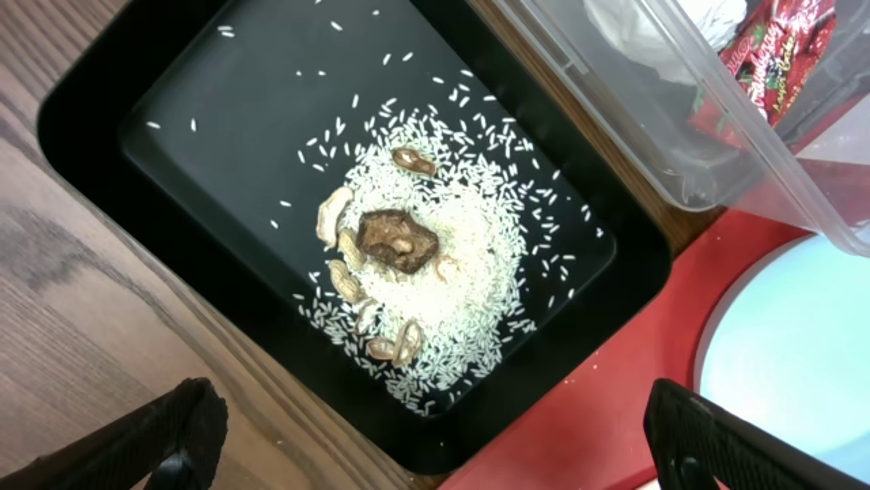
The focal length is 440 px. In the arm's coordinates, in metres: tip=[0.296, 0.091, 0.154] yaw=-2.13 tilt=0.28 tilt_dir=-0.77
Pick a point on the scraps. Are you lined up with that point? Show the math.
Scraps: at (396, 238)
Going straight down, the gripper lands at: (417, 264)
Gap right in the image ≈ -0.012 m
Gap up in the image ≈ 0.011 m
Image right, in the arm's axes = (cos(yaw), sin(yaw)) = (cos(-2.13), sin(-2.13)) = (-0.531, -0.848)
Image up, in the arm's axes = (-sin(yaw), cos(yaw)) = (0.848, -0.531)
Move = gap right × image right + gap up × image up = -0.012 × (-0.531, -0.848) + 0.011 × (0.848, -0.531) = (0.016, 0.004) m
Target = tip + move = (0.296, 0.091) + (0.016, 0.004) = (0.312, 0.095) m
Length of the move = √(0.016² + 0.004²) = 0.016 m
Lined up (within 0.02 m)? 0.016 < 0.02, so yes
